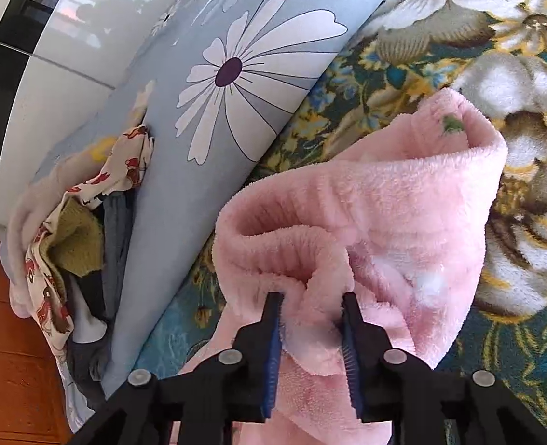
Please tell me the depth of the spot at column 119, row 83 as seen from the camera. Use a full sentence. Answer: From the viewpoint of this photo, the spot at column 119, row 83 is 1007 millimetres away.
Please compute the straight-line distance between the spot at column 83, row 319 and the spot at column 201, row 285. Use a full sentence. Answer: Between the spot at column 83, row 319 and the spot at column 201, row 285, the distance is 226 millimetres.
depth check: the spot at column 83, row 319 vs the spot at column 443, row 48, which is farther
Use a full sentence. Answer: Between the spot at column 83, row 319 and the spot at column 443, row 48, the more distant from the lens is the spot at column 83, row 319.
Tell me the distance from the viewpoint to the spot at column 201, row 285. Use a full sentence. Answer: From the lens, the spot at column 201, row 285 is about 311 millimetres away.
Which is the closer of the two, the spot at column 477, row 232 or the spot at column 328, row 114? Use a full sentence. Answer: In the comparison between the spot at column 477, row 232 and the spot at column 328, row 114, the closer to the camera is the spot at column 477, row 232.
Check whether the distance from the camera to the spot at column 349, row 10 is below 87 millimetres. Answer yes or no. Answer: No
